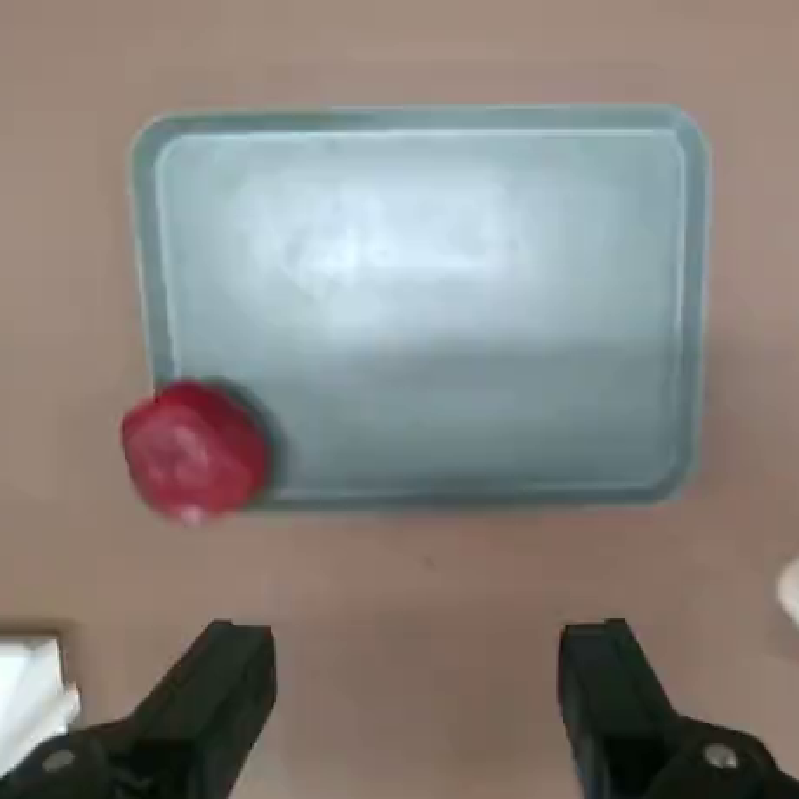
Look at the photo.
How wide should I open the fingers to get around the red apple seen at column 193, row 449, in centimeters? That'd be about 7.8 cm.
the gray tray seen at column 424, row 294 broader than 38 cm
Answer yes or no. No.
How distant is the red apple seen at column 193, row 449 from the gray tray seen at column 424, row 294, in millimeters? About 168 mm.
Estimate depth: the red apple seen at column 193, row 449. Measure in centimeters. It's about 37.6 cm away.
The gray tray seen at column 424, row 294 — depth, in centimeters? That's 42.8 cm.
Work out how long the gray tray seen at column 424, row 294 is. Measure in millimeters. Probably 361 mm.
